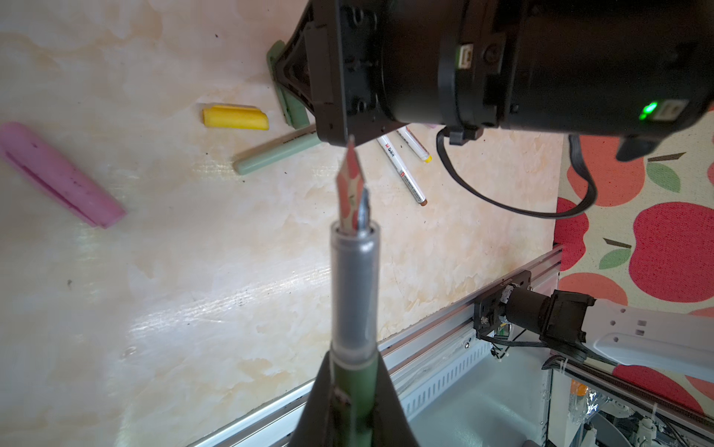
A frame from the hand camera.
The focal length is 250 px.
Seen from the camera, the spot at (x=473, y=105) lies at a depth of 10 centimetres.
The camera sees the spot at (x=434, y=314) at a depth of 35 centimetres.
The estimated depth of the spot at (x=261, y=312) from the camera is 21 centimetres.
